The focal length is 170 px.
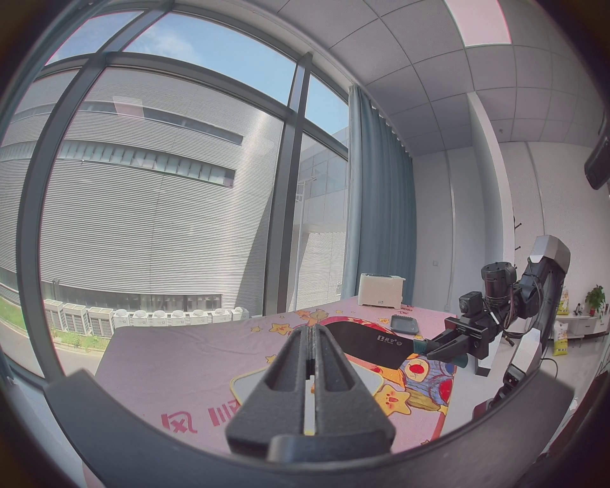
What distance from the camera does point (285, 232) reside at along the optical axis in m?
0.96

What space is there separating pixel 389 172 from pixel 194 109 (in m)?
2.12

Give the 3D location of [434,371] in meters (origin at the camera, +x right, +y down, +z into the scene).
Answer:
(0.309, 0.305, 0.260)

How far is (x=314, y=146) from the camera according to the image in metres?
1.29

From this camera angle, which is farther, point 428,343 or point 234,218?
point 234,218

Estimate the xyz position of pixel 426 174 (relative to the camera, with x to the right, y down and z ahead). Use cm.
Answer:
(239.8, -135.3, 264.2)

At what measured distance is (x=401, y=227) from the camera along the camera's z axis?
7.251 feet

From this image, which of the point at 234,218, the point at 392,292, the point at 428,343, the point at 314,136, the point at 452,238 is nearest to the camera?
the point at 428,343

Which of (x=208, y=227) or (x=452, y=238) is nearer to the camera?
(x=208, y=227)

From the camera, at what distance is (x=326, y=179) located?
1.39 meters

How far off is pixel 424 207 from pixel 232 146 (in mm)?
3285

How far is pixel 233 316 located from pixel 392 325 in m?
0.87

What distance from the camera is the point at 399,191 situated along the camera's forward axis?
2.15 meters

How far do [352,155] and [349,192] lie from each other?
36.9cm

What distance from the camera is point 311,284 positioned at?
1311 mm

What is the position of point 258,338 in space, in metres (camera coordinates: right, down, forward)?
(-0.130, 0.273, 0.426)

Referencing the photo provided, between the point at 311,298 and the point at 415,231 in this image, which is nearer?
the point at 311,298

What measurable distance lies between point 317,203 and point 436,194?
271.7 cm

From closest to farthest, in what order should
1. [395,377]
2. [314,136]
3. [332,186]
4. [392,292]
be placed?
[395,377] < [392,292] < [314,136] < [332,186]

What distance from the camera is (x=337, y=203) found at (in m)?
1.49

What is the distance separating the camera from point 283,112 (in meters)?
1.03

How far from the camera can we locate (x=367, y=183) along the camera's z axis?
1336mm

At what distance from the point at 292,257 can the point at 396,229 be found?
1.60m
